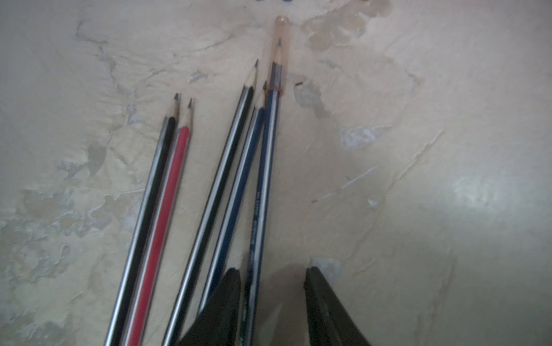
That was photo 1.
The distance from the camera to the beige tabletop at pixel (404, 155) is 105 millimetres.
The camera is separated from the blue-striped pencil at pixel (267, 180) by 107 millimetres.
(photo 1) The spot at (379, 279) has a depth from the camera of 96 millimetres.
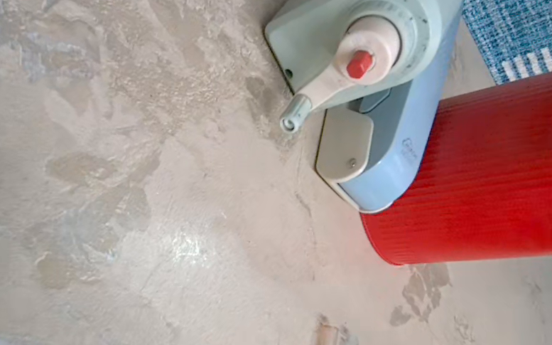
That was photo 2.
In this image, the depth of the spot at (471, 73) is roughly 562 millimetres.
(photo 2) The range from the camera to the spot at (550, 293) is 686 millimetres.
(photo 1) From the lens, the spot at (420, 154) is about 104 millimetres away.
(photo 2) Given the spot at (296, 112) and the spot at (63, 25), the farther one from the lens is the spot at (296, 112).
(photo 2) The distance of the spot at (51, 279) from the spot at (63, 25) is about 92 millimetres.
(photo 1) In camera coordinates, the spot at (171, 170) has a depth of 114 millimetres.
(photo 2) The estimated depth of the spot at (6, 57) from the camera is 165 millimetres.
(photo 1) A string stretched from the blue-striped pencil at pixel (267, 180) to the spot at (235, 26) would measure 103 millimetres.
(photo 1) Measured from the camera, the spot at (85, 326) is 108 millimetres away.
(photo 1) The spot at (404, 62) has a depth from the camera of 115 millimetres.
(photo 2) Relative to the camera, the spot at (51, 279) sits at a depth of 160 millimetres.
